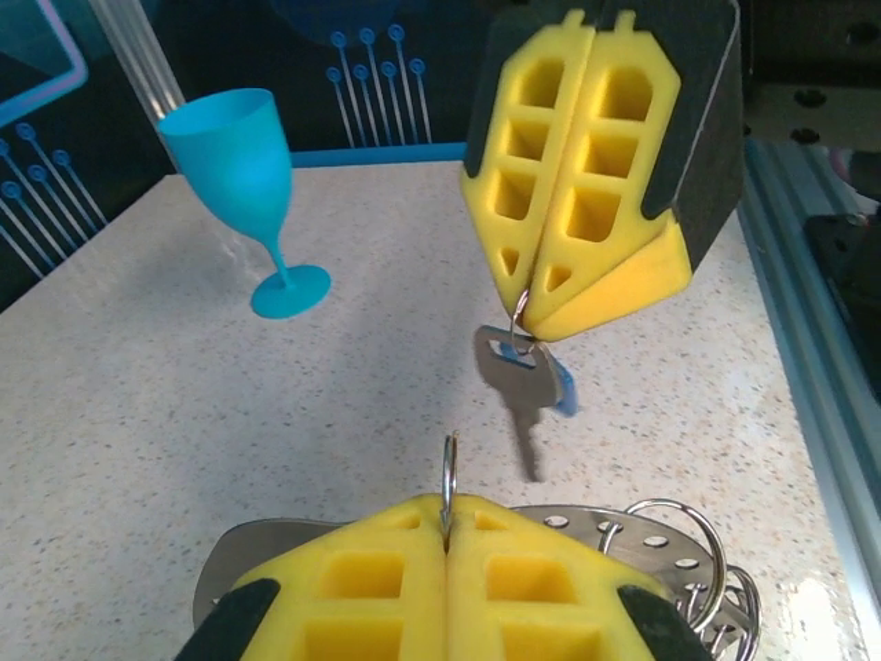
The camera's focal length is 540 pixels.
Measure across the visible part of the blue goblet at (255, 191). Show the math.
Actual size ≈ 18.2 cm
Opposite edges: (207, 96), (312, 305)
Apparent size = √((312 − 207)² + (305 − 96)²) = 234 px
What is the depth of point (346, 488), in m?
0.326
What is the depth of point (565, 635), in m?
0.059
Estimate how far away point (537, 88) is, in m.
0.118
